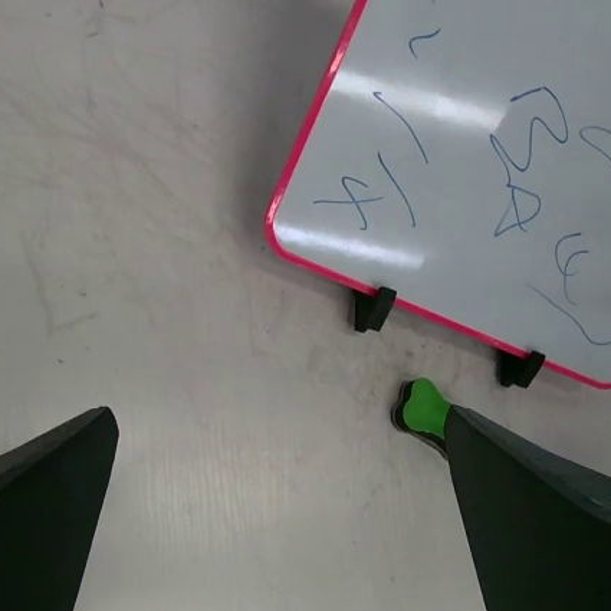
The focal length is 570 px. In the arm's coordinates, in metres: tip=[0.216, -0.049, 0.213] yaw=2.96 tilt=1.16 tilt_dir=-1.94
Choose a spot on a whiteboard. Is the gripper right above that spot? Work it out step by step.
Whiteboard: at (522, 164)
Where the gripper would land: (142, 457)
Gap right in the image ≈ 0.226 m
Gap up in the image ≈ 0.196 m
Image right, in the arm's axes = (cos(yaw), sin(yaw)) = (cos(2.96), sin(2.96)) = (-0.984, 0.181)
Image up, in the arm's axes = (-sin(yaw), cos(yaw)) = (-0.181, -0.984)
Move = gap right × image right + gap up × image up = 0.226 × (-0.984, 0.181) + 0.196 × (-0.181, -0.984) = (-0.258, -0.152) m
Target = tip + move = (0.216, -0.049) + (-0.258, -0.152) = (-0.042, -0.201) m
Length of the move = √((-0.258)² + (-0.152)²) = 0.299 m
Lined up (within 0.02 m)? 0.299 ≥ 0.02, so no
